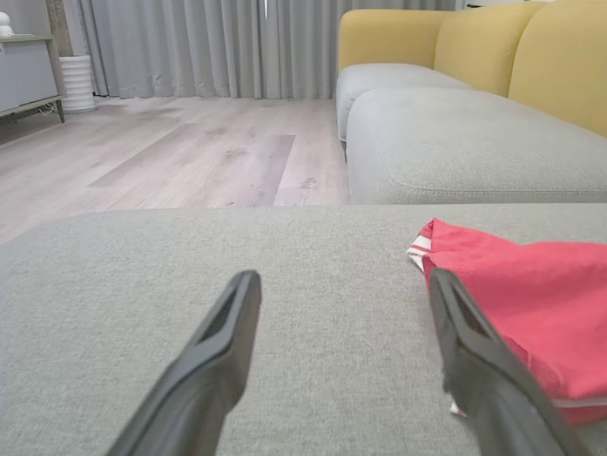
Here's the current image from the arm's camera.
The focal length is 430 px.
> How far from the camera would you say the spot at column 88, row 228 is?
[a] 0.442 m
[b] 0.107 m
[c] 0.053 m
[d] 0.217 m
a
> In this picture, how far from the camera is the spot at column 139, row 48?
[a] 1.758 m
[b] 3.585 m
b
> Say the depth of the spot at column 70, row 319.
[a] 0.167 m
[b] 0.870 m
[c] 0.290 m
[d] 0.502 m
c
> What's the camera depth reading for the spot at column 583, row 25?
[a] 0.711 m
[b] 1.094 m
b
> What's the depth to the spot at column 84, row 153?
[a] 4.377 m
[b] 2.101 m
b
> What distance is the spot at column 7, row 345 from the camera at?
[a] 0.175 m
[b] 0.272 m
b
